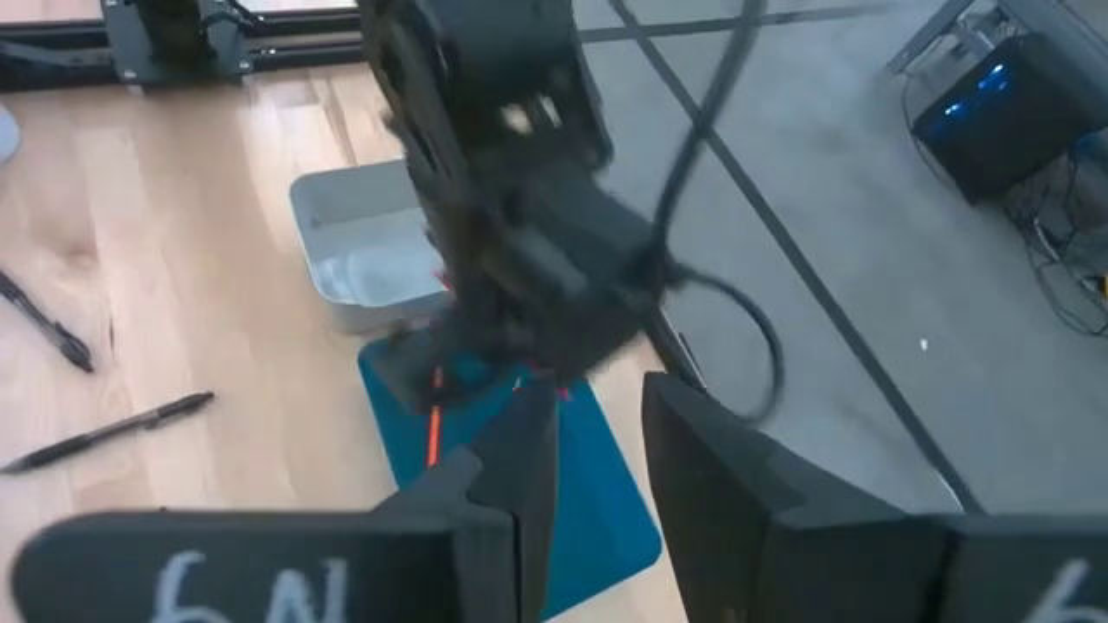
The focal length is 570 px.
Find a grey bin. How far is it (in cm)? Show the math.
Pixel: (374, 262)
Edges: (348, 169), (390, 322)
Size in the image = sqrt((390 - 348)**2 + (322 - 169)**2) = 159 px
Physical size ~ 15.3 cm
Distance from the camera = focal length * physical size / size in the image = 570 * 15.3 / 159 = 54.8 cm
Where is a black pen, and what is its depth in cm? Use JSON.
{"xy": [167, 414], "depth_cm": 46.0}
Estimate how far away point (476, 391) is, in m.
0.35
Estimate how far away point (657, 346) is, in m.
0.63
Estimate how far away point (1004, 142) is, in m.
2.26
